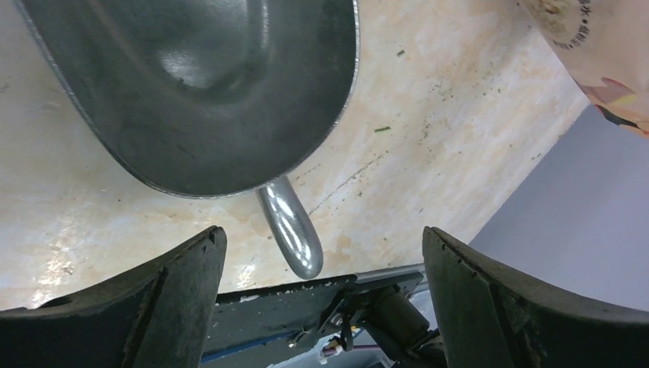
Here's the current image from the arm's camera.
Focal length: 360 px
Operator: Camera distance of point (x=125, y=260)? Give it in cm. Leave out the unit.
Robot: 17
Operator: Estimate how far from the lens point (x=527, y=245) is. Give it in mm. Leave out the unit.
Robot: 621
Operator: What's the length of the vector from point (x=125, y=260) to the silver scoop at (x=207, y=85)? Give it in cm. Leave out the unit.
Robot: 9
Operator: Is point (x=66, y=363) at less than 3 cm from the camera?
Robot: No
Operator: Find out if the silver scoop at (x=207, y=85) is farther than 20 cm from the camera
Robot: No
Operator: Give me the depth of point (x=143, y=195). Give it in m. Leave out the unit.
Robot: 0.15
